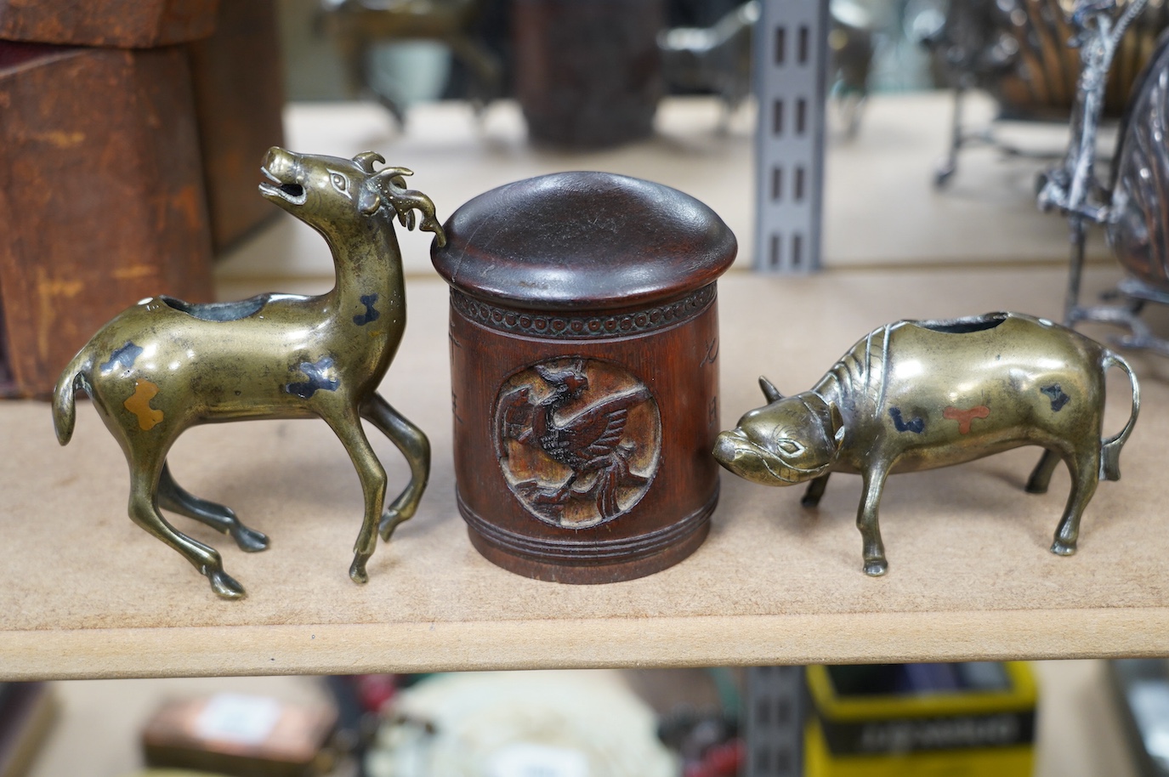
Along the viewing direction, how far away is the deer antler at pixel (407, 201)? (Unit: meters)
0.670 meters

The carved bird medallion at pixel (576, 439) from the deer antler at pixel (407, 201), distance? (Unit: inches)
4.2 inches

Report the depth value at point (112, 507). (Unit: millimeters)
773 millimeters

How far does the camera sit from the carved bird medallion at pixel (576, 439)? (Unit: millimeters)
665 millimeters

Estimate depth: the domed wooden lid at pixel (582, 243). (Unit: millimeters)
654 millimeters

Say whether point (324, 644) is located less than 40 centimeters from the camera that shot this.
Nope

